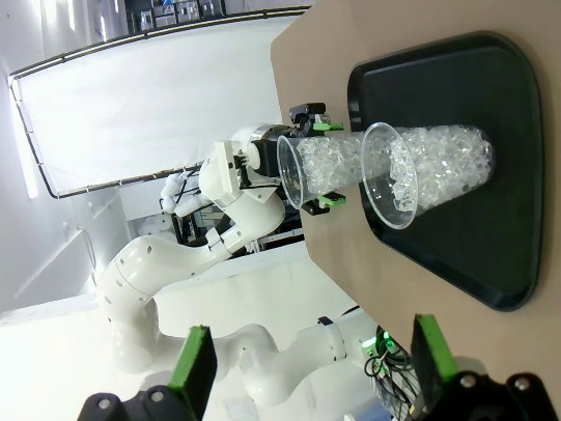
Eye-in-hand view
Please compute the straight-line distance between the point at x=509, y=86 and the point at x=5, y=271. Measure in inches. Round it.
113 inches
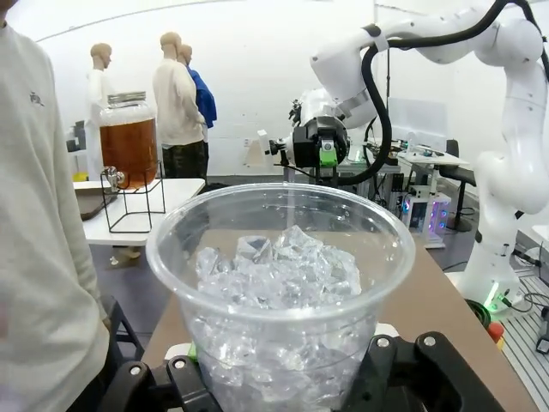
Please compute the straight-line distance between the point at x=352, y=156 and the point at x=122, y=264. Measure in inches. Round it.
77 inches
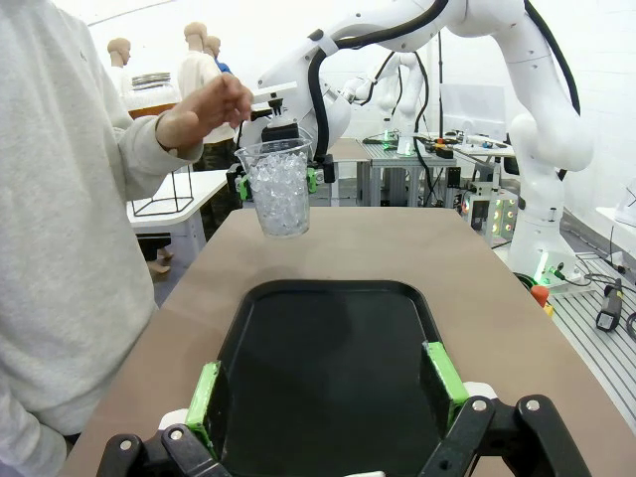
Please compute the straight-line distance between the point at x=596, y=176 and the point at x=155, y=17. Measure in inches. Round it.
184 inches
